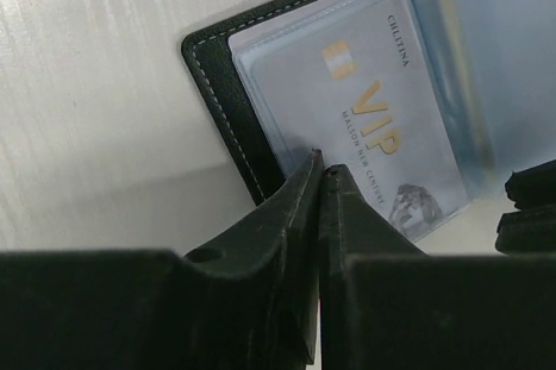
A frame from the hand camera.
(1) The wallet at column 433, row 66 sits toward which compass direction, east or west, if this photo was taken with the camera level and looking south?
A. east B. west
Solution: B
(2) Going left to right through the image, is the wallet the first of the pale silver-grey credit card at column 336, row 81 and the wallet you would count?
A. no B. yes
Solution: A
